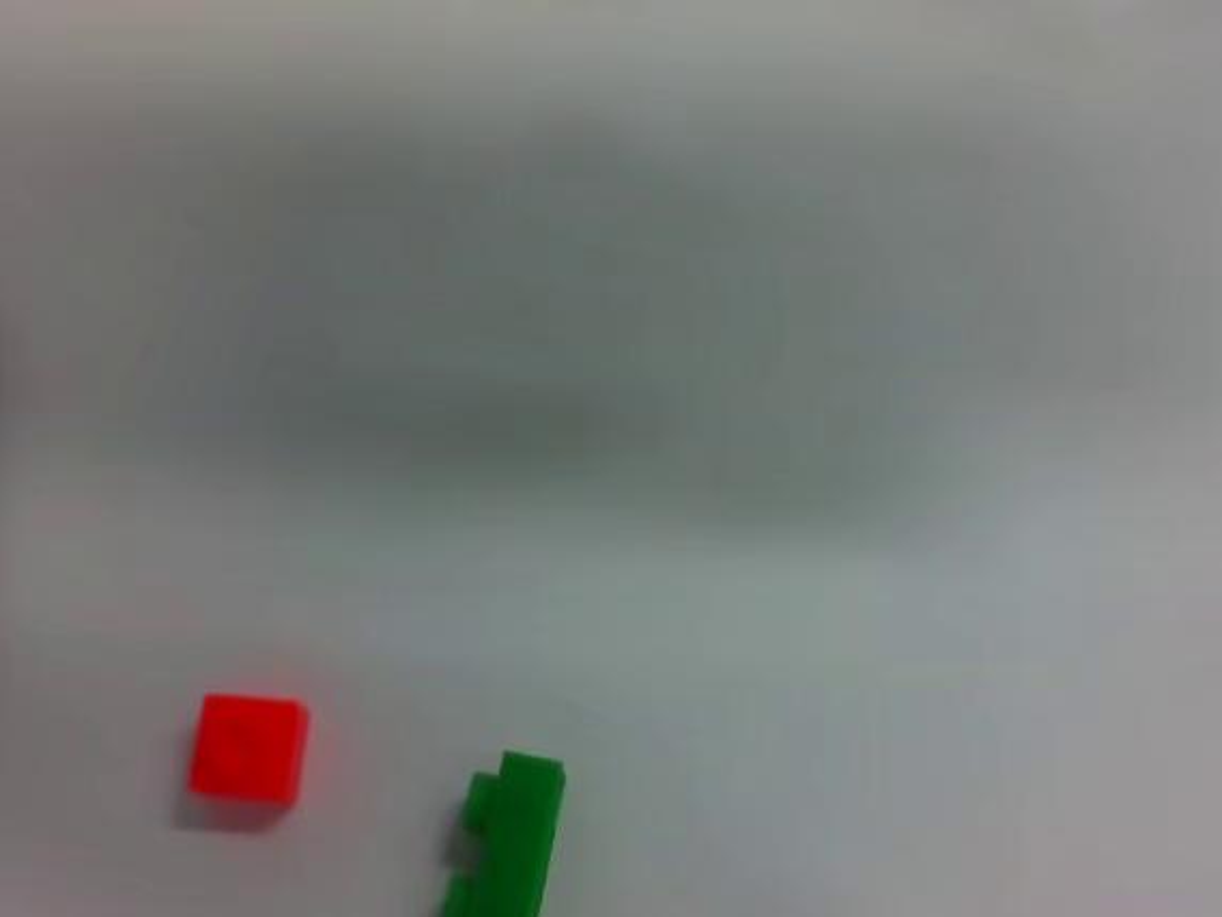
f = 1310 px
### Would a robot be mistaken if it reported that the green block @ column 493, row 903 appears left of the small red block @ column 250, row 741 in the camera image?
yes

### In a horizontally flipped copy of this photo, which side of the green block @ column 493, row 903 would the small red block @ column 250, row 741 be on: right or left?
right

